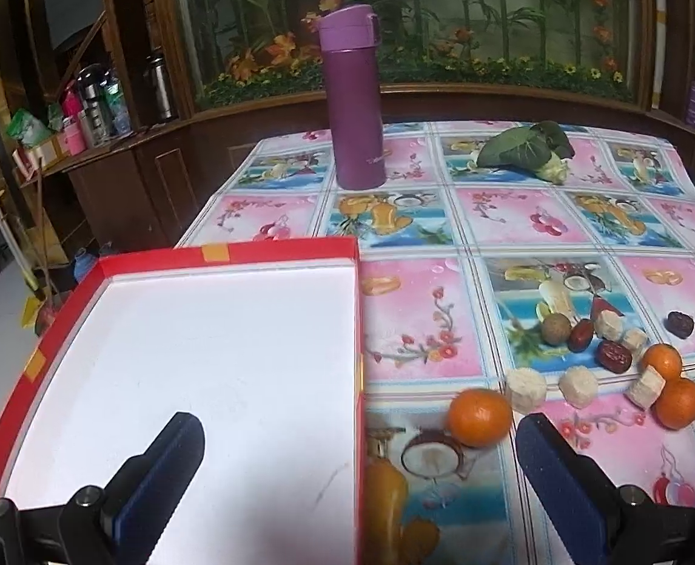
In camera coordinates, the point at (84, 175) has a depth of 1.224 m.
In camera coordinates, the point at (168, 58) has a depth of 1.094 m.
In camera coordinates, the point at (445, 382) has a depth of 0.215 m.
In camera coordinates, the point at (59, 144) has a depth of 1.270 m.
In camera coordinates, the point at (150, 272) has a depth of 0.316 m.
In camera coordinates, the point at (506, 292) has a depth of 0.271 m.
